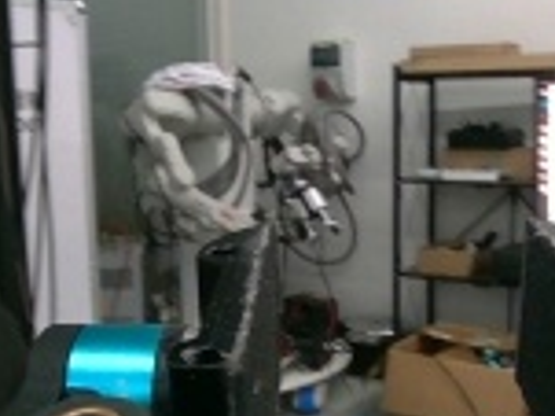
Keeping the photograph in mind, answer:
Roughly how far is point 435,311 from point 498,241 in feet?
1.29

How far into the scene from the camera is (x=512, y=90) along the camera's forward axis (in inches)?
121.18

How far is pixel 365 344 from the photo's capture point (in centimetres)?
321.8

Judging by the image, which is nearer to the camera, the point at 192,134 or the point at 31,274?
the point at 31,274

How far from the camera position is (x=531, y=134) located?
304.8 cm

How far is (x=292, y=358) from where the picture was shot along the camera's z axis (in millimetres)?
2967

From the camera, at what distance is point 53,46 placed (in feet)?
6.91

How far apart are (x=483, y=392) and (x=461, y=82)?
1306 mm

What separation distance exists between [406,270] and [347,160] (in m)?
0.56

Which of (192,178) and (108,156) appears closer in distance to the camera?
(192,178)

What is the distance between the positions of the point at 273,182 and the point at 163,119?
52.3 cm

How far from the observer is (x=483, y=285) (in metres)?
3.04

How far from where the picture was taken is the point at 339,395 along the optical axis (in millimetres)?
3063

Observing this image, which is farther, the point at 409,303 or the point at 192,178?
the point at 409,303

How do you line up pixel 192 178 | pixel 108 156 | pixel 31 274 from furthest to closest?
pixel 108 156 > pixel 192 178 > pixel 31 274

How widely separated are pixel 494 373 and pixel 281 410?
0.85 m

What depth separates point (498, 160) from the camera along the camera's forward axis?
2974 mm

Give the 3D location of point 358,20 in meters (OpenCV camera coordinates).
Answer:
(0.338, -0.768, 3.339)

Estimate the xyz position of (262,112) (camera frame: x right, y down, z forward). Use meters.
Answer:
(-0.051, -0.362, 3.111)

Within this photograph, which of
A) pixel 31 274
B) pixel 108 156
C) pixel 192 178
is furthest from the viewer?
pixel 108 156

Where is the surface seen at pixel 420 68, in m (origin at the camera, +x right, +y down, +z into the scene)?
(0.534, -0.513, 2.973)

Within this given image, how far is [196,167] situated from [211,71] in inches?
13.82

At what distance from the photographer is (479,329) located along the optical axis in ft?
9.84
